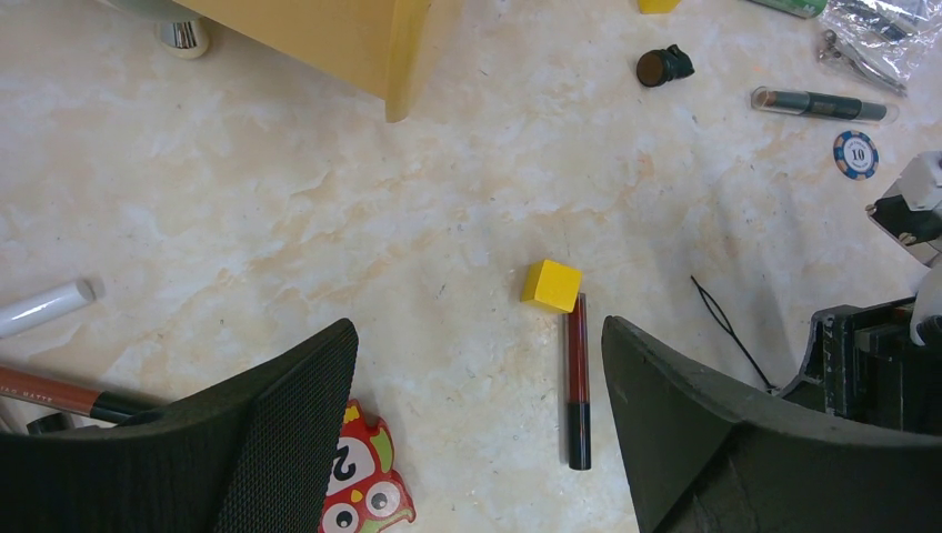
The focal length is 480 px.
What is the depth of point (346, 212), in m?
0.28
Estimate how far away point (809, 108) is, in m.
0.35
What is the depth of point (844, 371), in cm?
22.2
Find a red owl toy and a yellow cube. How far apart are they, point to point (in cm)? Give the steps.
Red owl toy: at (368, 504), depth ≈ 24.5 cm
Yellow cube: at (551, 289), depth ≈ 27.6 cm
Offset across the image ≈ 14.7 cm
Depth offset = 27.6 − 24.5 = 3.1 cm
Straight-line distance = √(offset across the image² + depth offset²) = √(14.7² + 3.1²) = 15.0 cm
